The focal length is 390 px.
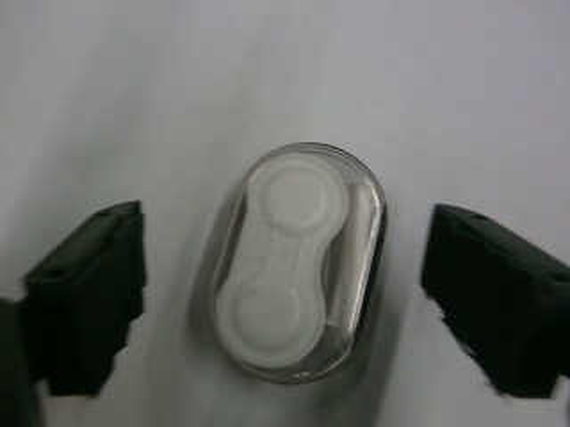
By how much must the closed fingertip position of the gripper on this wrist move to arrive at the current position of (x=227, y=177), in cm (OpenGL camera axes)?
(-1.8, 1.9, -0.9)

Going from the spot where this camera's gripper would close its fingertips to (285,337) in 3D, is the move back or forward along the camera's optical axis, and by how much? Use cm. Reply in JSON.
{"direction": "back", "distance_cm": 1.9}

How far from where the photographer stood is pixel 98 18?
13.5 cm

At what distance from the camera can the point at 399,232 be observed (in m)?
0.122

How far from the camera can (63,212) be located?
4.57 inches

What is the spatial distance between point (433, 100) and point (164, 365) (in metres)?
0.120

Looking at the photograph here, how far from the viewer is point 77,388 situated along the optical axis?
0.063 meters

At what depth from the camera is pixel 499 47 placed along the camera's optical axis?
0.142 m

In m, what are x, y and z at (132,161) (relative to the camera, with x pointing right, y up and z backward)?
(-0.050, 0.017, -0.122)

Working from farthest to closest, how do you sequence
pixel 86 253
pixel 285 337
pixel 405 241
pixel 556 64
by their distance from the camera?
pixel 556 64
pixel 405 241
pixel 285 337
pixel 86 253

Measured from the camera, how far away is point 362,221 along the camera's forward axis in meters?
0.105

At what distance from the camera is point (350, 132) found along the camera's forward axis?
130mm

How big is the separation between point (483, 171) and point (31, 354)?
0.131m

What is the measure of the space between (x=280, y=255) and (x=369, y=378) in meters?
0.045

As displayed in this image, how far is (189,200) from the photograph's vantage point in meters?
0.120

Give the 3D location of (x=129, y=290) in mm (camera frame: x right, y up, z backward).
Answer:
(-34, -17, -80)

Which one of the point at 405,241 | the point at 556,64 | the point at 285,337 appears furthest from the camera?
the point at 556,64

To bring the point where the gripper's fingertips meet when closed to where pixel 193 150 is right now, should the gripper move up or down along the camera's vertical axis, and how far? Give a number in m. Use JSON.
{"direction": "up", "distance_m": 0.028}

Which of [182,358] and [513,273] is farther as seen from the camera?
[182,358]

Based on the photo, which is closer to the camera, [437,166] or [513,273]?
[513,273]

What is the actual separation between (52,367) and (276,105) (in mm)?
100

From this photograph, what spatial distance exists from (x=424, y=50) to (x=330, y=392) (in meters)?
0.117

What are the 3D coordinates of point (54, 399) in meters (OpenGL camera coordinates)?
(-0.063, -0.051, -0.099)

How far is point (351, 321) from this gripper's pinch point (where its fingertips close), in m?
0.030

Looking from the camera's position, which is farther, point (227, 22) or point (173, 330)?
point (227, 22)

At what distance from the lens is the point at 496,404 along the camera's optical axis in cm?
11.2

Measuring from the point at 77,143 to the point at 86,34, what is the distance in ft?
0.140
